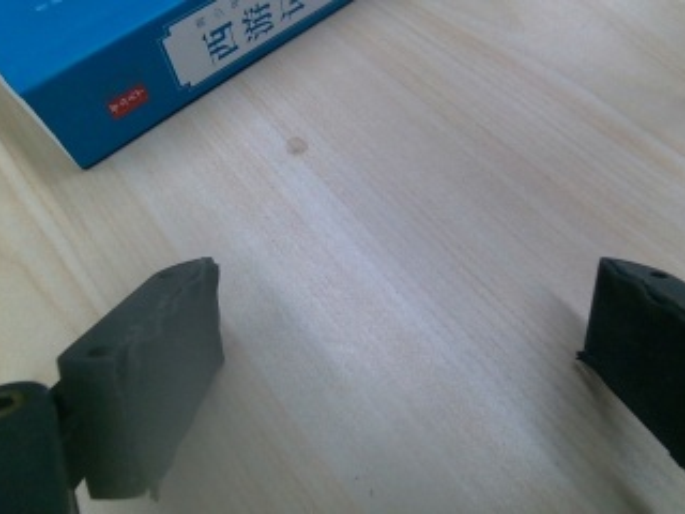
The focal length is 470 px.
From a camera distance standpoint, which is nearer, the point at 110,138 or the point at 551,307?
the point at 551,307

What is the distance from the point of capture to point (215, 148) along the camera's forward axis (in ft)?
0.44

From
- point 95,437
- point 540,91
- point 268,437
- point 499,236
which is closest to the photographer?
point 95,437

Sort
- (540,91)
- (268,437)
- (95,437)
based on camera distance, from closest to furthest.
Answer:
1. (95,437)
2. (268,437)
3. (540,91)

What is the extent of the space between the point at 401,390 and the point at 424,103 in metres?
0.09

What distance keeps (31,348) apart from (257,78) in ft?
0.32

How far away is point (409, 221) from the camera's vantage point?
11.9cm

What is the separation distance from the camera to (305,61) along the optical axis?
0.492ft

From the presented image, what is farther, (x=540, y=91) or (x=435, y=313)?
(x=540, y=91)

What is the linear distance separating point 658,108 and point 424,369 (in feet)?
0.35

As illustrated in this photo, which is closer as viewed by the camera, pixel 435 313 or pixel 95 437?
pixel 95 437

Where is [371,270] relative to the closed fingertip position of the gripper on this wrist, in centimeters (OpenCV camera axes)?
(-0.6, -0.3, 0.1)

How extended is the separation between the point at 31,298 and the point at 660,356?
0.429 ft

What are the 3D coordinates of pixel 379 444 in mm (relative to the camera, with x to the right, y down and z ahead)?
(8, 38, 94)

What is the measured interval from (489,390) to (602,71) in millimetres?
110

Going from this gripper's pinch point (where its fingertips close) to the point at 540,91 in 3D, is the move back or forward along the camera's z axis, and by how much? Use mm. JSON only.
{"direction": "forward", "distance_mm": 27}

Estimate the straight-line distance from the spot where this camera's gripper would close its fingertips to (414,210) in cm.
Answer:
2.1

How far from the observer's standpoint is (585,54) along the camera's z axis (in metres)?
0.15

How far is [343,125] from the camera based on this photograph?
136 mm

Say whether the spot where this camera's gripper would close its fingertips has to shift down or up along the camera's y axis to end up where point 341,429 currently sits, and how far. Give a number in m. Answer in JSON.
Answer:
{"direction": "down", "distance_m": 0.029}

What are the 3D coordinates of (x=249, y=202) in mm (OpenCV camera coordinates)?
(-24, -14, 124)

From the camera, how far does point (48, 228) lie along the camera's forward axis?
123mm

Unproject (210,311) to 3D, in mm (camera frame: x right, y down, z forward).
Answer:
(-24, 10, 86)

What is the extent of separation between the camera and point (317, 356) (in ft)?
0.34

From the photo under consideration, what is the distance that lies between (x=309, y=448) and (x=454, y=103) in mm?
103

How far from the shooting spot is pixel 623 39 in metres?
0.15

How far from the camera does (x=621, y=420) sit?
0.307ft
